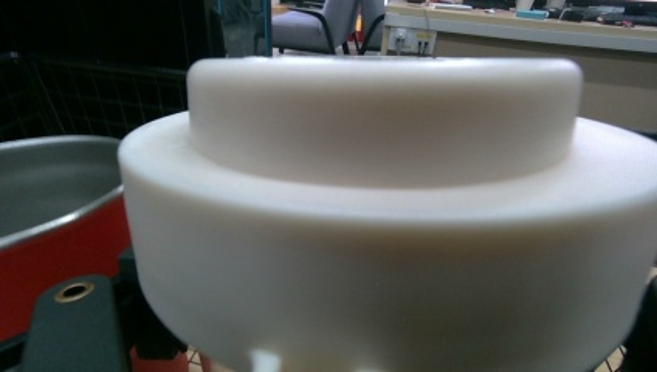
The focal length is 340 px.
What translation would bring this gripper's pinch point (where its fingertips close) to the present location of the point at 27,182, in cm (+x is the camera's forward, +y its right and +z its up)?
(2.9, -13.6, 0.8)

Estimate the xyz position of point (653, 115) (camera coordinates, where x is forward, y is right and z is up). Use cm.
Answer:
(119.7, 116.1, 25.1)

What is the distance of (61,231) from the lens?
0.09 meters

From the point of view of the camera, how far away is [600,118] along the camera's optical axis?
48.64 inches

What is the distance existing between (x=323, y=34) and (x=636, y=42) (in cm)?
213.5

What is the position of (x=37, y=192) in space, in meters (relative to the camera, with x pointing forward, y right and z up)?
(0.144, -0.125, -0.003)

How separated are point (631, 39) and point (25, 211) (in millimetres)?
1519

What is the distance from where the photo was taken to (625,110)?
47.48 inches

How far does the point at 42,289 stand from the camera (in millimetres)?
94

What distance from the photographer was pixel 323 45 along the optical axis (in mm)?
2831

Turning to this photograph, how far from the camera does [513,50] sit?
1.17 meters

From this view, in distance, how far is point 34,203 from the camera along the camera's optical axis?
0.14 meters

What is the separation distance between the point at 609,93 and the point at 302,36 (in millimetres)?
2231

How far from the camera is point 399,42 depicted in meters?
1.23

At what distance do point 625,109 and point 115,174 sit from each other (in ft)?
5.23

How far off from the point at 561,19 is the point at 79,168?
1.51 meters

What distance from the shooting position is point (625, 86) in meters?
1.16

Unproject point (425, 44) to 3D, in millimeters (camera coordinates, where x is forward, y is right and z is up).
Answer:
(1215, 353, 512)
